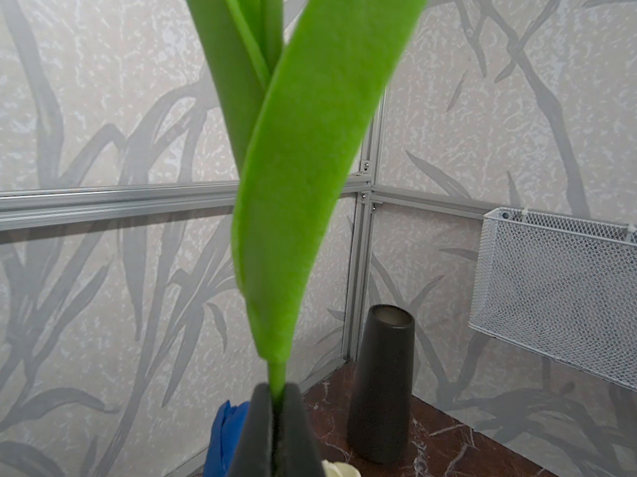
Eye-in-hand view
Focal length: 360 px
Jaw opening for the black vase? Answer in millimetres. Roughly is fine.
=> 87
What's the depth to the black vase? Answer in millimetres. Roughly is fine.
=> 546
